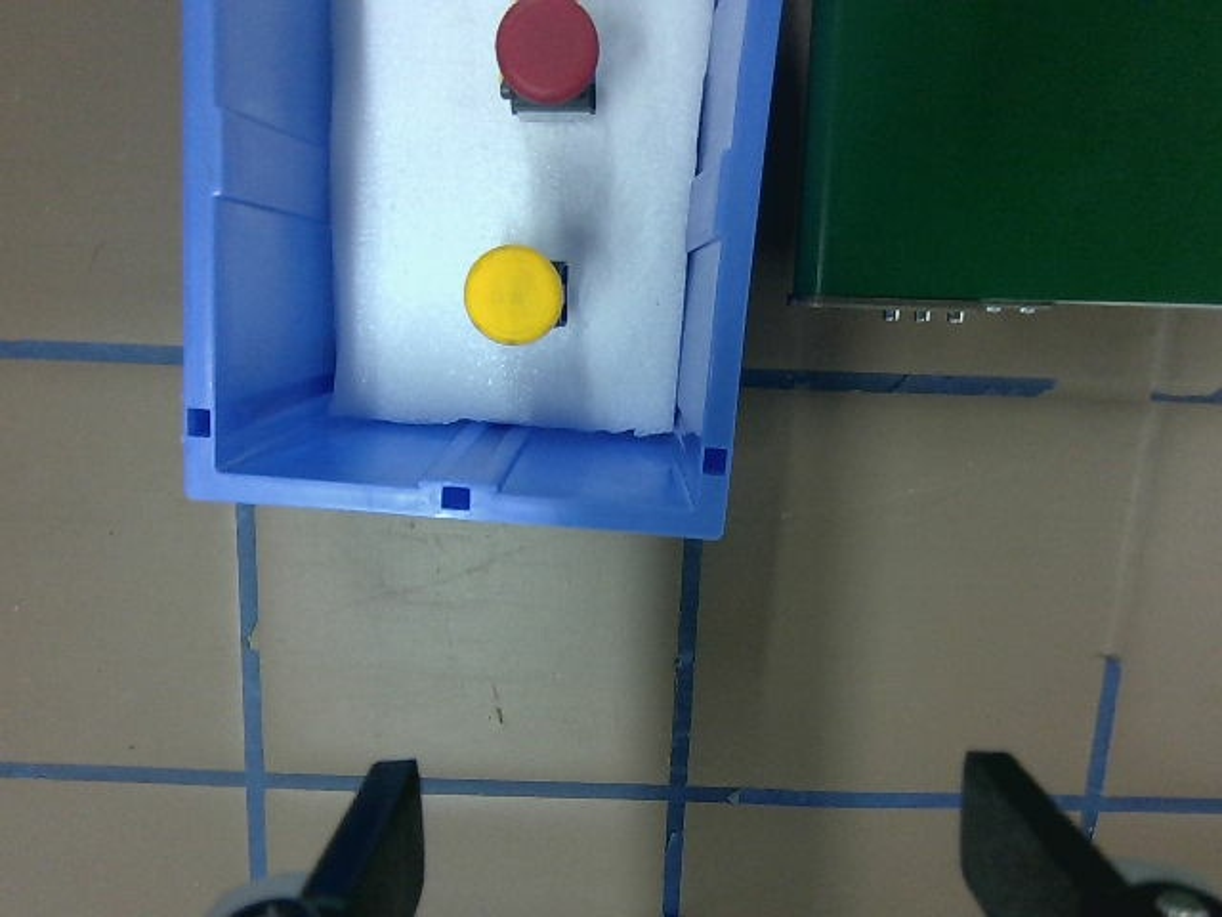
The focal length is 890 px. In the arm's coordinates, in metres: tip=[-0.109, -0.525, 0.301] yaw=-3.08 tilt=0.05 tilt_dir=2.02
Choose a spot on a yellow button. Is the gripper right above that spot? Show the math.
Yellow button: pixel (516, 291)
Spot straight below the gripper: (633, 479)
Gap right in the picture ≈ -0.046 m
Gap up in the picture ≈ 0.094 m
Picture right, in the arm's axes = (cos(yaw), sin(yaw)) = (cos(-3.08), sin(-3.08)) = (-0.998, -0.062)
Picture up, in the arm's axes = (-sin(yaw), cos(yaw)) = (0.062, -0.998)
Move = gap right * picture right + gap up * picture up = -0.046 * (-0.998, -0.062) + 0.094 * (0.062, -0.998) = (0.052, -0.091) m
Goal = tip + move = (-0.109, -0.525) + (0.052, -0.091) = (-0.057, -0.616) m
Length of the move = sqrt(0.052^2 + (-0.091)^2) = 0.105 m
Lined up (within 0.02 m)? 0.105 >= 0.02, so no
